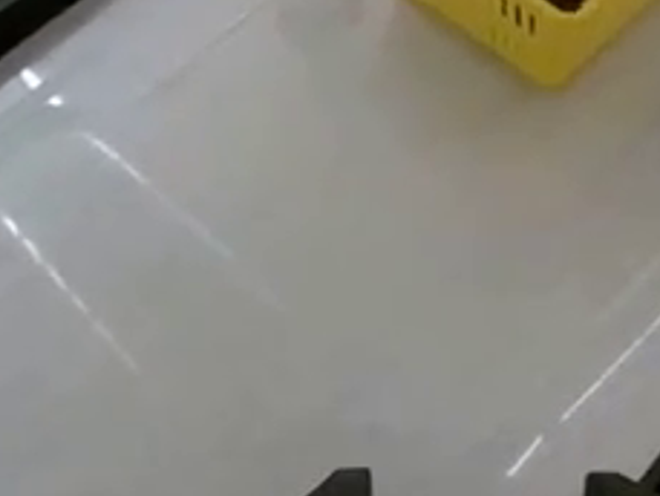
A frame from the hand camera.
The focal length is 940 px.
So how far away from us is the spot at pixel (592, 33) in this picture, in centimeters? About 35.5cm
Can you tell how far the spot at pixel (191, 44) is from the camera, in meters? About 0.414m
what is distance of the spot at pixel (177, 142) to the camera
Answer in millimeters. About 389mm
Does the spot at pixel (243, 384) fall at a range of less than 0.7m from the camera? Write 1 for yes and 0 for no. 1
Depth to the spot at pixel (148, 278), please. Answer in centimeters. About 35.9cm
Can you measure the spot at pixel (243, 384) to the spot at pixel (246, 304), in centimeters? About 3.2cm
